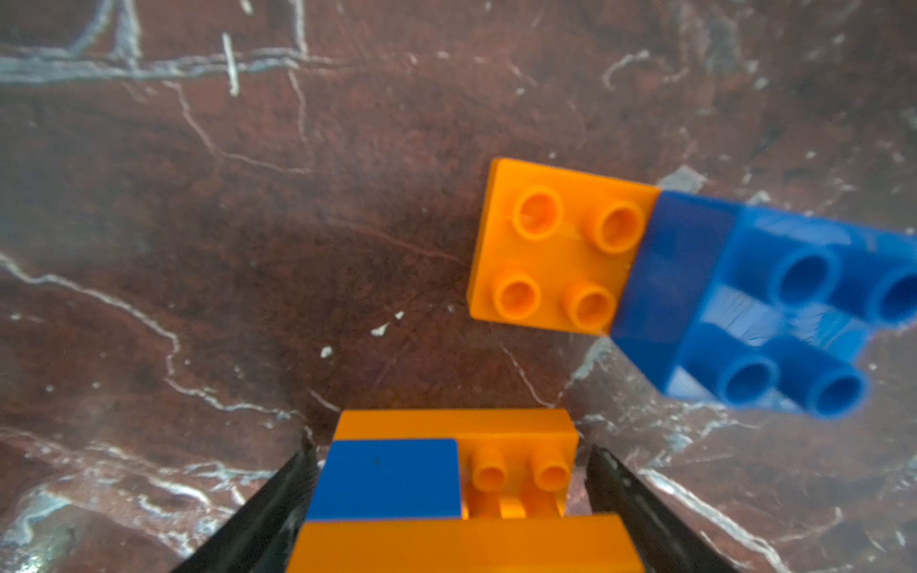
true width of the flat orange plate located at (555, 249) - 3.3 cm
